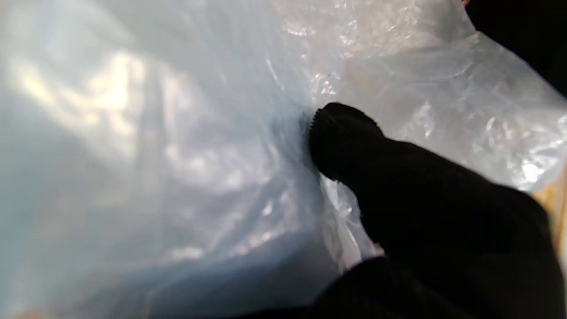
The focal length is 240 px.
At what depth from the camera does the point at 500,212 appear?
5.2cm

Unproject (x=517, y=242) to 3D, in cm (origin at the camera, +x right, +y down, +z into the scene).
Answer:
(4.9, 1.7, 5.0)

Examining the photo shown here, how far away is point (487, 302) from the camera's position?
0.05 meters

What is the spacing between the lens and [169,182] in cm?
7.9

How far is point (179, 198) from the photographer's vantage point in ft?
0.26

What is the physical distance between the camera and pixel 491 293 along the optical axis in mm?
46

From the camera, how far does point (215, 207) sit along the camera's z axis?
8.3 cm

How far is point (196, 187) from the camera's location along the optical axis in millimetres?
82

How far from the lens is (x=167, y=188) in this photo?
78 mm

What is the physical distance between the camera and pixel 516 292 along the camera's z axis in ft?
0.15

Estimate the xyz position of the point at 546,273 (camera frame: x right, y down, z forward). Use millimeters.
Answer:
(52, 22, 46)
